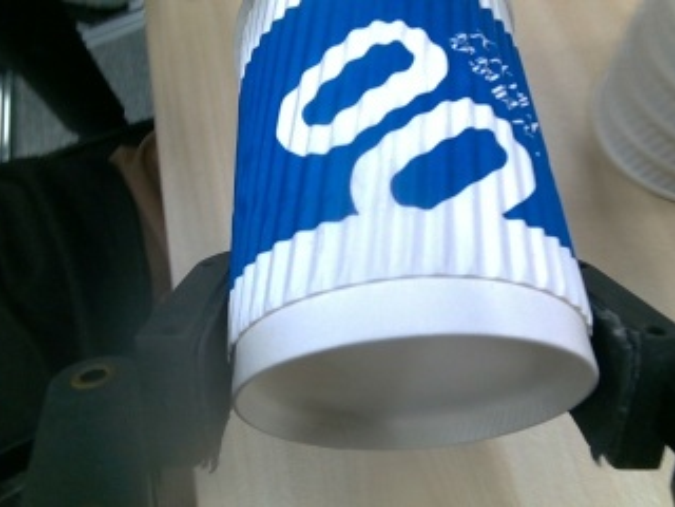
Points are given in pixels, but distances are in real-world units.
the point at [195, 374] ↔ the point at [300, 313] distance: 0.018 m.
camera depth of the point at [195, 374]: 0.062 m.
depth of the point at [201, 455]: 0.066 m.
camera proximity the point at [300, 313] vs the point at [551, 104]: The point at [300, 313].
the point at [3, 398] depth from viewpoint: 0.204 m.
